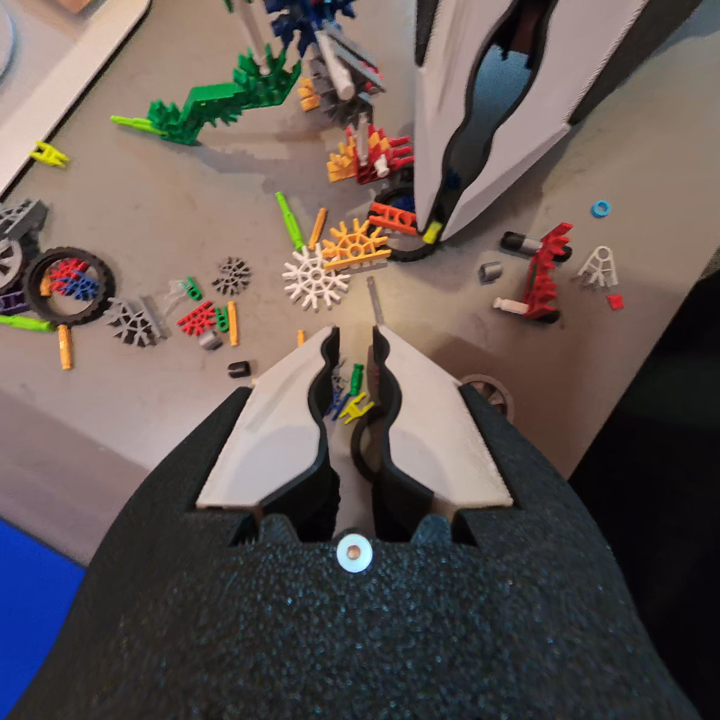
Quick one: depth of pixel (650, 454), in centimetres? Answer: About 15.2 centimetres.
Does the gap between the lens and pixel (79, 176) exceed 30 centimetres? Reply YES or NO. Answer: NO.
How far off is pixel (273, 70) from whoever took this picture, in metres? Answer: About 0.134 metres.
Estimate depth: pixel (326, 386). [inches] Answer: About 4.0 inches.
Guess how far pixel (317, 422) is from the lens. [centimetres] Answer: About 8.2 centimetres.
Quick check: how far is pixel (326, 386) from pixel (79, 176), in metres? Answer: About 0.215 metres.
